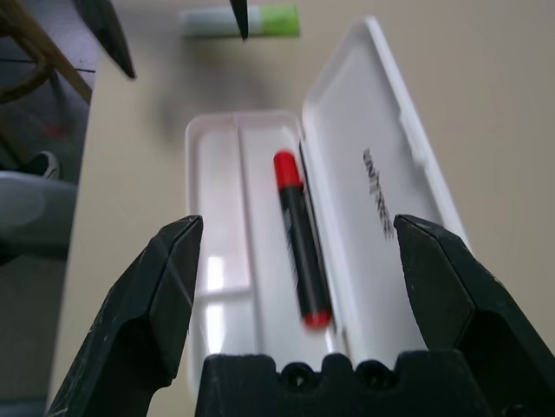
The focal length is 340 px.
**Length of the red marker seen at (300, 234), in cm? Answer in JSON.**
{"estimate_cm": 12.1}

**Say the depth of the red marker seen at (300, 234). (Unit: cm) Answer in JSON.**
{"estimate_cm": 21.4}

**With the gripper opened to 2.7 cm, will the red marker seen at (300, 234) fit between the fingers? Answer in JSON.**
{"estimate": true}

